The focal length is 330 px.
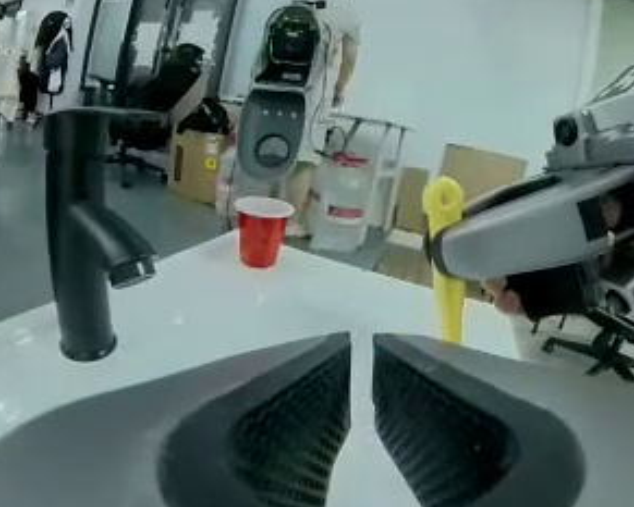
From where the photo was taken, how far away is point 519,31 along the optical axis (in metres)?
1.731

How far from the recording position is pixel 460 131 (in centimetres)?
214.2

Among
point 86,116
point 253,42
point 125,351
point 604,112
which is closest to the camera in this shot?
point 604,112

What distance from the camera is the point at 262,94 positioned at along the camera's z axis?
1.436 metres

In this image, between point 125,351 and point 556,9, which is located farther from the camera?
point 556,9

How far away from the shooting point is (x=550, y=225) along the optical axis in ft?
0.385

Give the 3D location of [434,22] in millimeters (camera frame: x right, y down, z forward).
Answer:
(848, -1702, 1940)

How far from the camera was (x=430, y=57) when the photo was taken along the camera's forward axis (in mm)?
2043

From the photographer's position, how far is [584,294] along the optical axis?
0.166 m

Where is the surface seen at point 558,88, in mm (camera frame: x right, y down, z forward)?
(1732, -1132, 1760)

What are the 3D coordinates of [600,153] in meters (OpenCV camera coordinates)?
(0.155, -0.048, 0.134)

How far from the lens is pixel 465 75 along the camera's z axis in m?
1.992

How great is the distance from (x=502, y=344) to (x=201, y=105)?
2.272m

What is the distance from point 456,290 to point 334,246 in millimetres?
1717

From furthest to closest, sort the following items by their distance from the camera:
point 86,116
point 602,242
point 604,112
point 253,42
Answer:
point 253,42 → point 86,116 → point 604,112 → point 602,242

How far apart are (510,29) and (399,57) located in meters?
0.882

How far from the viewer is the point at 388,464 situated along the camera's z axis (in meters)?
0.217

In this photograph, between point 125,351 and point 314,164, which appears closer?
point 125,351

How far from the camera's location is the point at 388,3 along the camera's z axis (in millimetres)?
2008

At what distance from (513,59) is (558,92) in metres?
0.422

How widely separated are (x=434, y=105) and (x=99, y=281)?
2.440 m

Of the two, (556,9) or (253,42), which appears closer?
(556,9)

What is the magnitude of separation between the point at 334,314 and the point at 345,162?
57.96 inches
